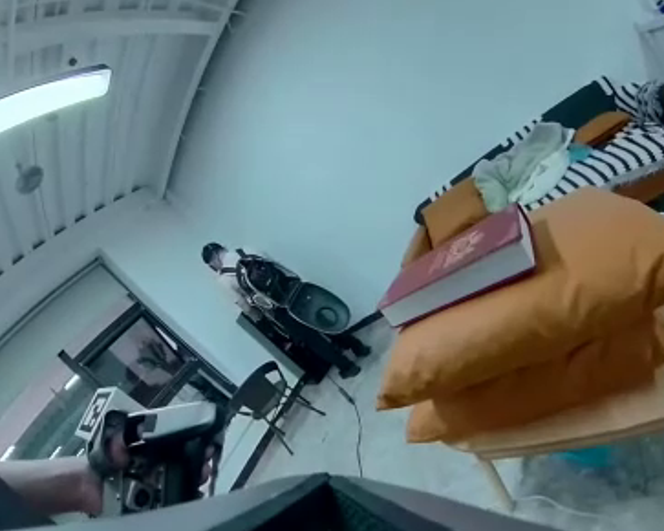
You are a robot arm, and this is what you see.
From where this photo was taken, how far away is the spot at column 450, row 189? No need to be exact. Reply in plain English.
It's roughly 1.8 m from the lens.
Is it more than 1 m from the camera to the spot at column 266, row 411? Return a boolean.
true
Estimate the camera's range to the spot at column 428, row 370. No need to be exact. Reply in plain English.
0.4 m.
